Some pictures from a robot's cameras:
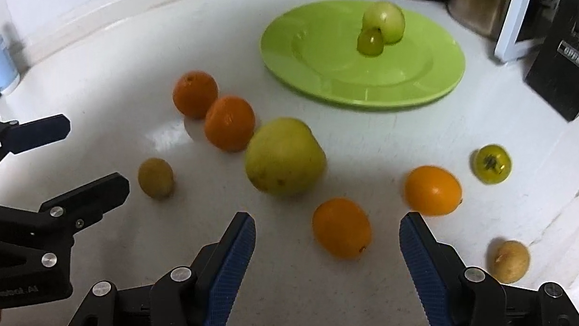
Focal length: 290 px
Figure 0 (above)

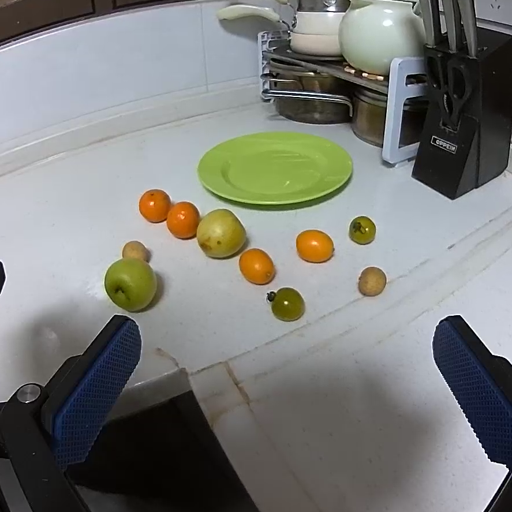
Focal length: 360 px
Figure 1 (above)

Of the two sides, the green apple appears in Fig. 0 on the right.
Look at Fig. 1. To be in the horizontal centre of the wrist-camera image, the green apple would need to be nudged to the right.
